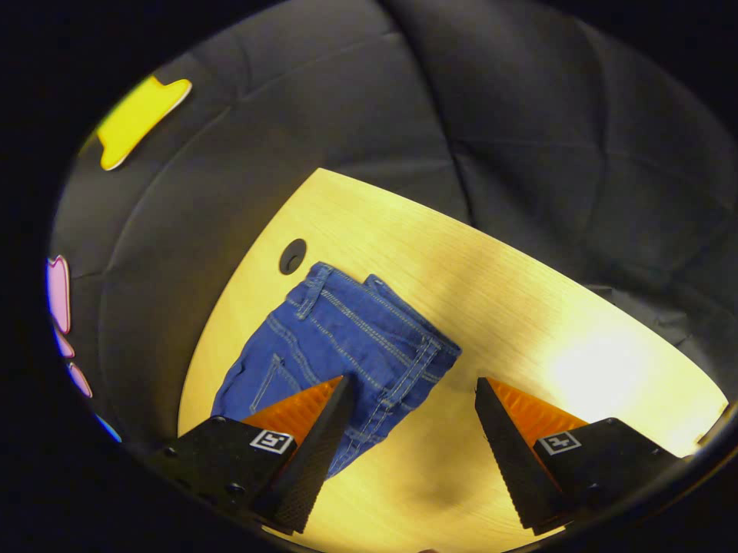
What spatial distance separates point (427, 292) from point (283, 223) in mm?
240

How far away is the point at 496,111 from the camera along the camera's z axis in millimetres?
233

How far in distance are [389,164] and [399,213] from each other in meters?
0.194

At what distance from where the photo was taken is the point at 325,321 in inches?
7.51

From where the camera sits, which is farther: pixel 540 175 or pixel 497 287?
pixel 540 175

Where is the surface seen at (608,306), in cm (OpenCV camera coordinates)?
(14.1, 1.9, 9.3)

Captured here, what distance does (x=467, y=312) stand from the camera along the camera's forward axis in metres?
0.146

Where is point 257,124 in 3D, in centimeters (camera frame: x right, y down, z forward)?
(-14.1, -20.2, 21.7)

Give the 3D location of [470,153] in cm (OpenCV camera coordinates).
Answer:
(15.7, -22.9, 32.8)

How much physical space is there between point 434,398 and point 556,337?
8.8 centimetres

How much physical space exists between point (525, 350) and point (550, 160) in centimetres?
31.6

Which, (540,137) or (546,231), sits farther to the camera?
(546,231)

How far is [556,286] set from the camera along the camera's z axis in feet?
0.390

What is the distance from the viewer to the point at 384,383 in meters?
0.145

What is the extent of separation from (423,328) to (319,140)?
0.959 feet

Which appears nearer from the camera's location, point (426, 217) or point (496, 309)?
point (496, 309)

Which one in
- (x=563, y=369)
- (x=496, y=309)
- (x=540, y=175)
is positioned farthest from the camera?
(x=540, y=175)

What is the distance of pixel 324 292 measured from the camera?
0.660ft

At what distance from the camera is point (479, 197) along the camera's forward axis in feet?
1.265

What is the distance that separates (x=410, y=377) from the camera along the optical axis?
0.141 metres

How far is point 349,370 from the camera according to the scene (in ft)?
0.533

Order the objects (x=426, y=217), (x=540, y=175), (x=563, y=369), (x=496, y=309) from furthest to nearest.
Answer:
1. (x=540, y=175)
2. (x=426, y=217)
3. (x=496, y=309)
4. (x=563, y=369)

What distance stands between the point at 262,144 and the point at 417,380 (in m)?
0.327
